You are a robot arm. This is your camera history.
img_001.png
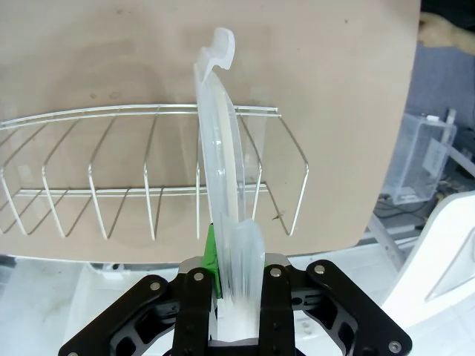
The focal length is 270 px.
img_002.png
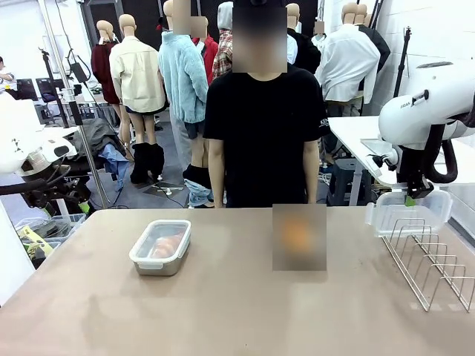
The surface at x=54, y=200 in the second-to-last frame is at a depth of 10.5 inches.
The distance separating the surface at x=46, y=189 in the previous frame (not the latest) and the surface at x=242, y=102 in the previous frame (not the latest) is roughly 9.1 inches.
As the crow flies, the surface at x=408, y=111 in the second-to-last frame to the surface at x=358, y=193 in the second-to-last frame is 50.5 inches.
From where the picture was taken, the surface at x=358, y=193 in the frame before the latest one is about 12.8 inches away.
